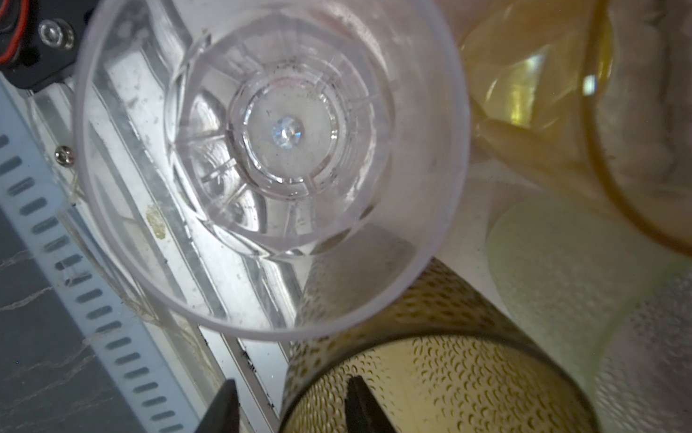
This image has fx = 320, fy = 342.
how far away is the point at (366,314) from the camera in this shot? 0.08 m
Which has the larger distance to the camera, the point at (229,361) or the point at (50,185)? The point at (229,361)
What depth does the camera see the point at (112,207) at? 0.14 m
